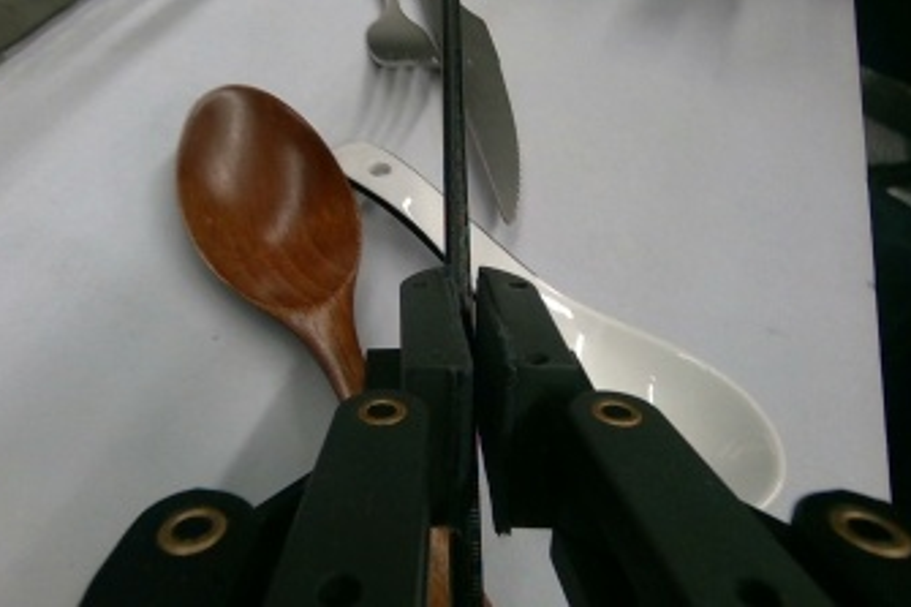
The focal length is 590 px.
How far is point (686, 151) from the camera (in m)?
0.204
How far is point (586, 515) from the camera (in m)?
0.068
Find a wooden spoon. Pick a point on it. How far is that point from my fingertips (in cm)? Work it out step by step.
Where the fingertips would meet: pixel (461, 319), depth ≈ 11.4 cm
Wooden spoon: pixel (273, 221), depth ≈ 14.6 cm
Forward = object depth - fingertip depth = 14.6 - 11.4 = 3.2 cm
Right of the fingertips ≈ -4.3 cm
Down from the fingertips ≈ -2.2 cm
Distance = √(forward² + right² + down²) = √(3.2² + (-4.3)² + (-2.2)²) = 5.8 cm
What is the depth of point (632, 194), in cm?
18.9
